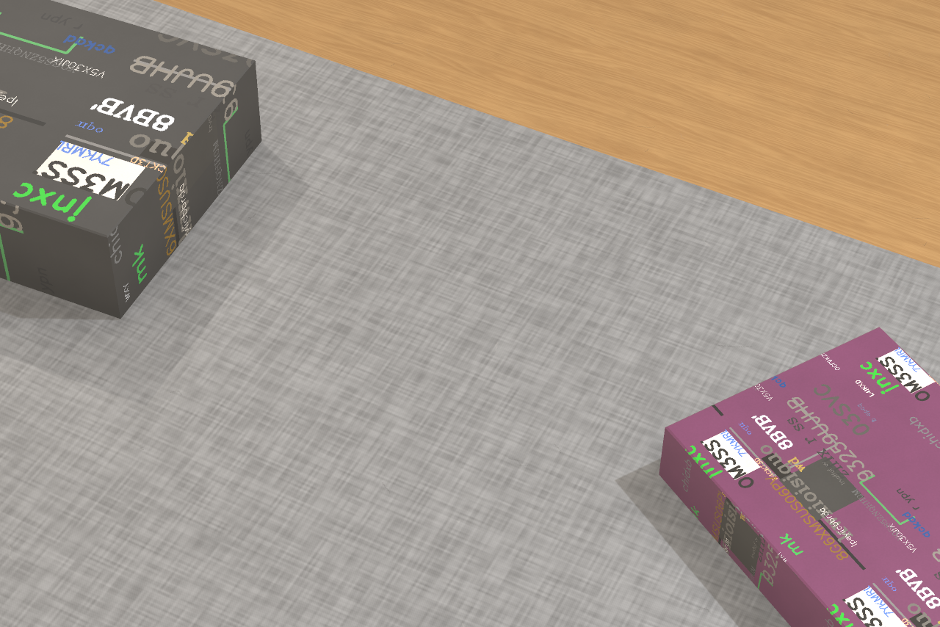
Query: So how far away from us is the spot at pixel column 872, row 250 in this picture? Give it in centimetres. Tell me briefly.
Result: The camera is separated from the spot at pixel column 872, row 250 by 104.3cm.
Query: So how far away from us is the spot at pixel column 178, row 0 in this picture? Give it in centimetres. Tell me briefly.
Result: The camera is separated from the spot at pixel column 178, row 0 by 250.5cm.
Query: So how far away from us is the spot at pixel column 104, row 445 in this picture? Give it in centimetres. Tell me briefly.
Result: The camera is separated from the spot at pixel column 104, row 445 by 94.1cm.
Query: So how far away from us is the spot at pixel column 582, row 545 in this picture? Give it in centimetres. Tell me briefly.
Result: The camera is separated from the spot at pixel column 582, row 545 by 90.3cm.
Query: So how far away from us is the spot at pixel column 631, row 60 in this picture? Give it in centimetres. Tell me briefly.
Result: The camera is separated from the spot at pixel column 631, row 60 by 243.2cm.
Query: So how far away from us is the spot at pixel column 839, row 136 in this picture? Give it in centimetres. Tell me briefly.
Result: The camera is separated from the spot at pixel column 839, row 136 by 233.6cm.
